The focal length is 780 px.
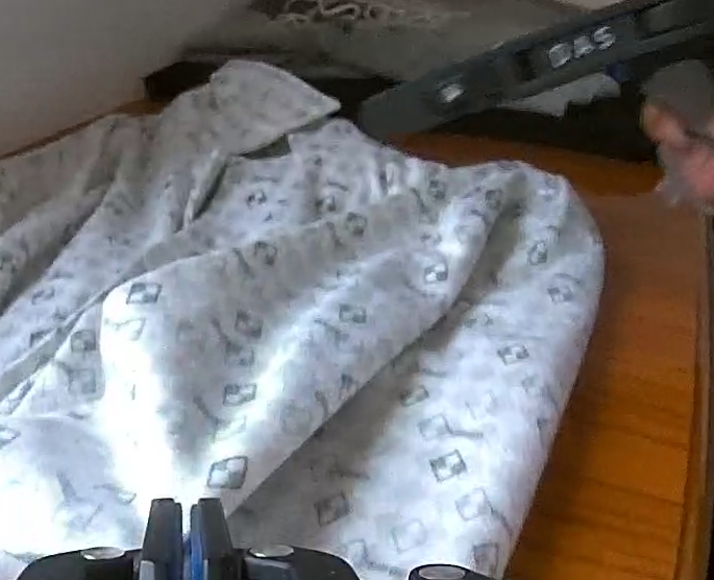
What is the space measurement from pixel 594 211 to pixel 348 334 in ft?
0.74

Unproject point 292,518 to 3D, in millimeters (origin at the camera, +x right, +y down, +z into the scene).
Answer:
(-15, 58, 195)

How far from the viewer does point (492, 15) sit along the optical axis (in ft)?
2.18

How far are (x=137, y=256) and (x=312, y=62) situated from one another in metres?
0.32

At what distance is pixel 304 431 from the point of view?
20.3 centimetres

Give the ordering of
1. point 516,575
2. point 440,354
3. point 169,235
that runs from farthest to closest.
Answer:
point 169,235 → point 440,354 → point 516,575

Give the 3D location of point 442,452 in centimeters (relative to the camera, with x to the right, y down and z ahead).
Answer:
(2.5, 4.4, 21.6)

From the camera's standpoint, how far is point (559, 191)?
0.34m

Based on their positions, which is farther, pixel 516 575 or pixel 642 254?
pixel 642 254

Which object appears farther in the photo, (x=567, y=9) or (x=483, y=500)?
(x=567, y=9)

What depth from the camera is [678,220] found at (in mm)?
407

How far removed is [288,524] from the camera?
7.62 inches

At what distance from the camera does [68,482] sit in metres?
0.18

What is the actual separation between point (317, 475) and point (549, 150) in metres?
0.35

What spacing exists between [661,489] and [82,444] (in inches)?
6.57

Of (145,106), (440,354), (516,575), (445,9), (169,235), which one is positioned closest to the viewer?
(516,575)

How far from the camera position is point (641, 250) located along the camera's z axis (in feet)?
1.22

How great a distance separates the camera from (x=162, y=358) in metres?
0.21

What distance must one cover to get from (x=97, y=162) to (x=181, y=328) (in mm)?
222

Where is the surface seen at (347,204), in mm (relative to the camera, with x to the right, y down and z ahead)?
(-4, -39, 359)

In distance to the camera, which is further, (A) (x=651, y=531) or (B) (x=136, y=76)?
(B) (x=136, y=76)

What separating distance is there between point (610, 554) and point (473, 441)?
0.166 ft

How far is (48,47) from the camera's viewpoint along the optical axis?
0.48 metres
